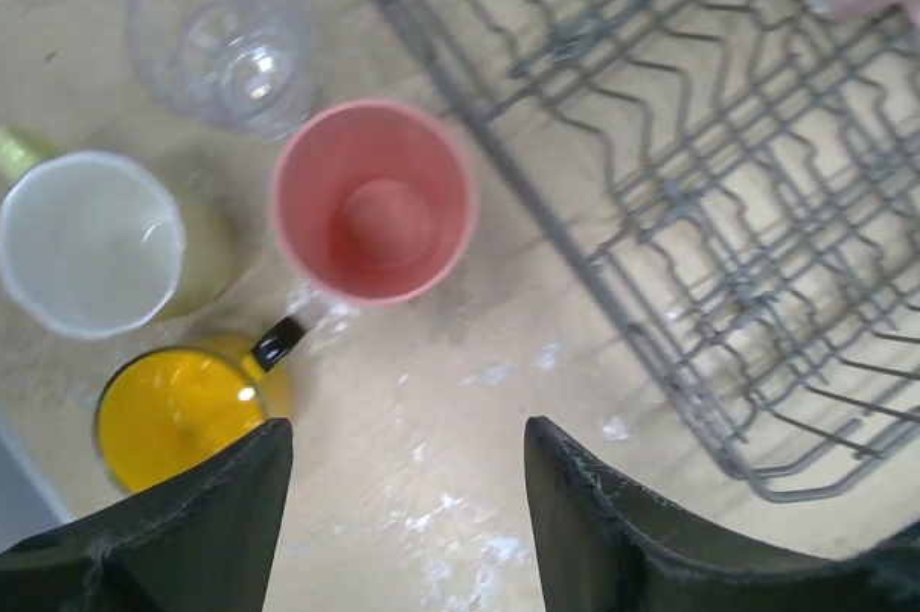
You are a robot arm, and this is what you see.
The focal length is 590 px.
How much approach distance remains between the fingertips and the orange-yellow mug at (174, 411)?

~13.5 centimeters

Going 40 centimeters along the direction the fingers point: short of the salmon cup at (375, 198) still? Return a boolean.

false

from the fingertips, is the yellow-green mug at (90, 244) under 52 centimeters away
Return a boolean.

true

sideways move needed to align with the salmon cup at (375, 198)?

left 3.1 centimeters

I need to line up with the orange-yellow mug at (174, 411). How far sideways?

left 16.0 centimeters

